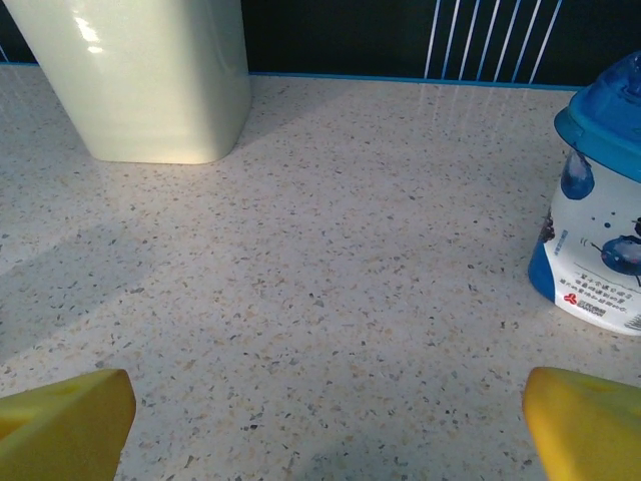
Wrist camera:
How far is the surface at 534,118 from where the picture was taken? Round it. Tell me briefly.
The surface at 534,118 has a depth from the camera of 34 centimeters.
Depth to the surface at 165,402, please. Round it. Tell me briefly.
Seen from the camera, the surface at 165,402 lies at a depth of 17 centimeters.
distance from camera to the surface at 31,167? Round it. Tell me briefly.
The camera sees the surface at 31,167 at a depth of 30 centimeters.
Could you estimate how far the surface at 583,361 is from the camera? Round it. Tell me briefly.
The depth of the surface at 583,361 is 19 centimeters.
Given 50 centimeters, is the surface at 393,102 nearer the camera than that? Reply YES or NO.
YES
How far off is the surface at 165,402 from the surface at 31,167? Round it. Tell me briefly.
The distance from the surface at 31,167 to the surface at 165,402 is 24 centimeters.
